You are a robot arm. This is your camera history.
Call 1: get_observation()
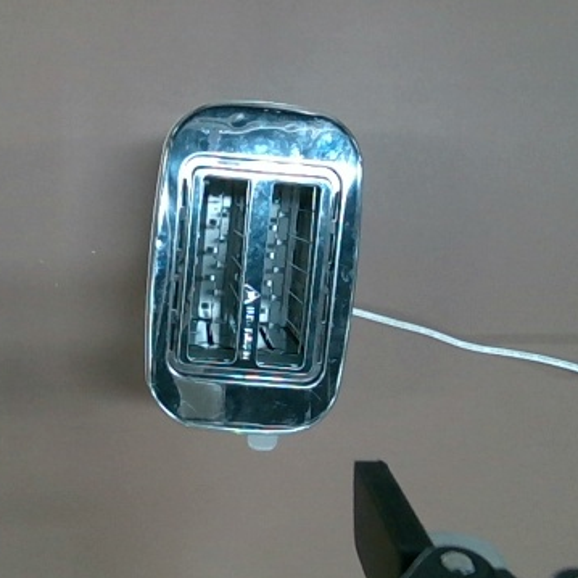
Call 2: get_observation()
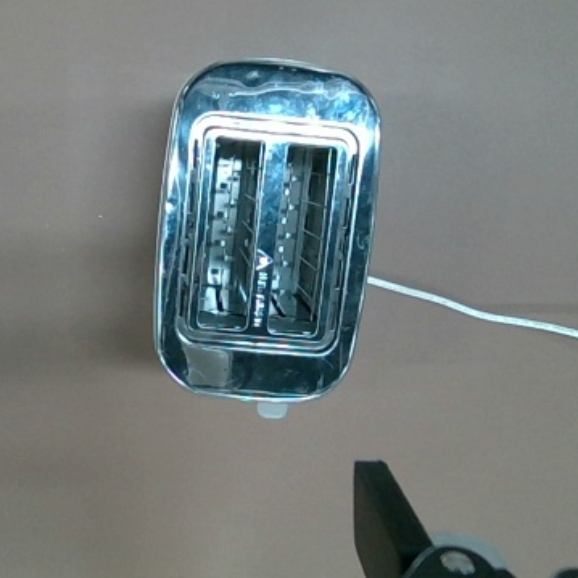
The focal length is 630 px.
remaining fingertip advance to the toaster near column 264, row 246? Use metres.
0.290
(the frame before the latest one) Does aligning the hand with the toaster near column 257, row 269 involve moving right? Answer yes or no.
Yes.
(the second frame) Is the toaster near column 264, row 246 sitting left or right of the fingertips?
right
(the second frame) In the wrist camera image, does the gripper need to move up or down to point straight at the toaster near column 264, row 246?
up
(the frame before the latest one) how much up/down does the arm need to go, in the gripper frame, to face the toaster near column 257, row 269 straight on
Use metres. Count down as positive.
-0.009
